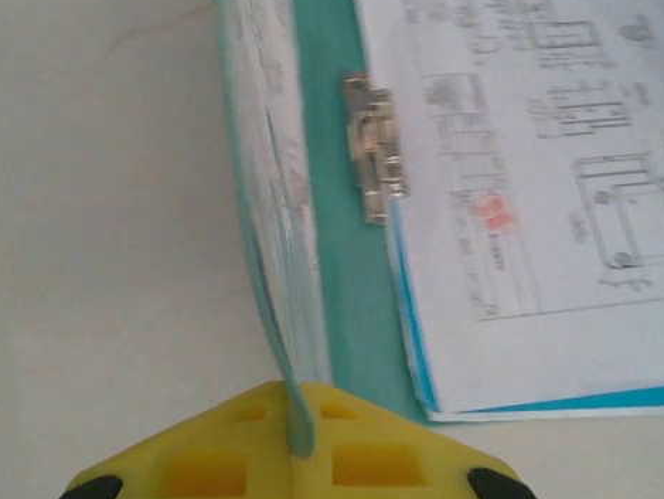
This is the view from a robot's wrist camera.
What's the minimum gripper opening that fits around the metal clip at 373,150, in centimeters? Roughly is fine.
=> 3 cm.
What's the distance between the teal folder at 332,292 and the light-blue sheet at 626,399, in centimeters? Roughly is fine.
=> 15 cm.
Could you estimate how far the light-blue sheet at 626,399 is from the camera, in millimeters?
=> 271 mm.
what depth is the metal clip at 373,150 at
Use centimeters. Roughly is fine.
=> 32 cm.
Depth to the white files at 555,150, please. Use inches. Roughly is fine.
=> 13 in.
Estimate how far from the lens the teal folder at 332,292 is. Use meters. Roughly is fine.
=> 0.29 m.
